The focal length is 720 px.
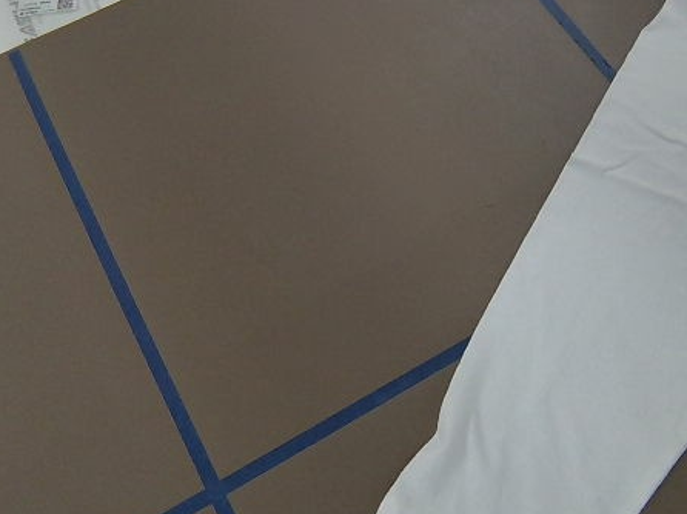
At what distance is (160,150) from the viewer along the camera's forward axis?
550mm

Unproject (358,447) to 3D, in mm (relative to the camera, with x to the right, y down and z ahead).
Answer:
(9, 121, 455)

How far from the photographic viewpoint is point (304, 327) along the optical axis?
1.601 ft

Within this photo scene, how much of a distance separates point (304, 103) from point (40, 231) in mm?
217

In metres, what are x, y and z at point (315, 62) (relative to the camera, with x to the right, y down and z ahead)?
(-0.023, -0.155, 0.574)

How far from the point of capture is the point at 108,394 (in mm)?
479

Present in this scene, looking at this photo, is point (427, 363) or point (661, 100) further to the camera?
point (661, 100)

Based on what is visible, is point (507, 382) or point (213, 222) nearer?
point (507, 382)

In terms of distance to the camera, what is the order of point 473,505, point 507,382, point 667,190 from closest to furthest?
1. point 473,505
2. point 507,382
3. point 667,190

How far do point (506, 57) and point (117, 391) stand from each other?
1.253 ft

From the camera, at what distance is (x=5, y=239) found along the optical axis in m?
0.528

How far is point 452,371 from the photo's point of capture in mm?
470

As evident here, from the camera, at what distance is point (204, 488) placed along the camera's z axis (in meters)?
0.451

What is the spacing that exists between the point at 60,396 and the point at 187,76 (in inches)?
10.34

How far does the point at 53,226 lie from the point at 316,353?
0.218 m

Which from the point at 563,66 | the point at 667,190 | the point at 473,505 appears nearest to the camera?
the point at 473,505

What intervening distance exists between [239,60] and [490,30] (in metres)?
0.204

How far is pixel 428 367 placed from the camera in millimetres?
472

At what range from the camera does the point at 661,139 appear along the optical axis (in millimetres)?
527

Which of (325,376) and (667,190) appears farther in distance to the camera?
(667,190)

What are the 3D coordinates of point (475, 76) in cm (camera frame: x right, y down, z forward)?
(10.3, -14.2, 56.0)

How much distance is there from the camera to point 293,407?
0.468 metres

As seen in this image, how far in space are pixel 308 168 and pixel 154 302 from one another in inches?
5.81
